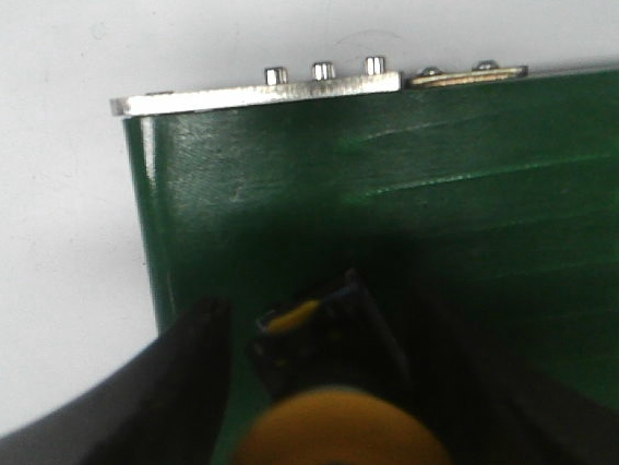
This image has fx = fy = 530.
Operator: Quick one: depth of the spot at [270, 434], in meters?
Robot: Depth: 0.09 m.
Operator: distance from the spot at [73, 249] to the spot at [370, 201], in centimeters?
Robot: Roughly 14 cm.
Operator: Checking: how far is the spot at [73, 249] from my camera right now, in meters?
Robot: Approximately 0.23 m.
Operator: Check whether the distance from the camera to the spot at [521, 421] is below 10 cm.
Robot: yep
